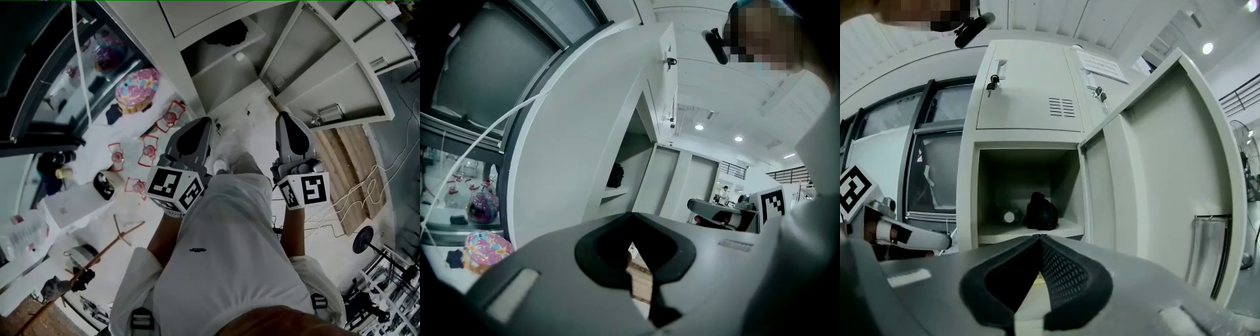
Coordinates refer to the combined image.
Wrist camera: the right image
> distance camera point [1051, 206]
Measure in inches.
12.1
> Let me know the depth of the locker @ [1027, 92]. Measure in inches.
11.6
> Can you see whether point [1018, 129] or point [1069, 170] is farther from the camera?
point [1069, 170]
